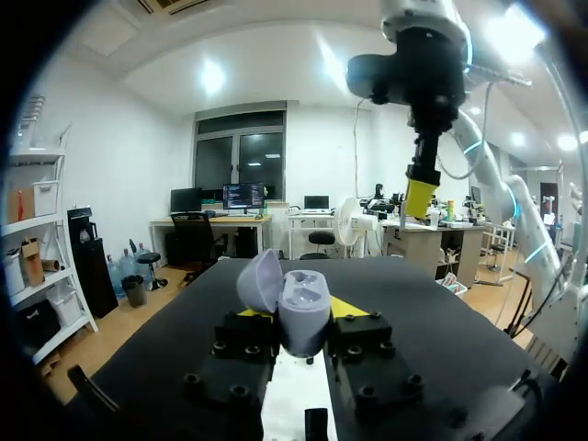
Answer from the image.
How far are the surface at 453,184 and the surface at 281,196 from each other? Answer in feet.

9ft

Is the separation between the surface at 281,196 and the camera under 5ft? (yes/no)

no

If I drew a straight line from the surface at 173,133 to the surface at 320,118, how long would it be? Answer in feet.

8ft

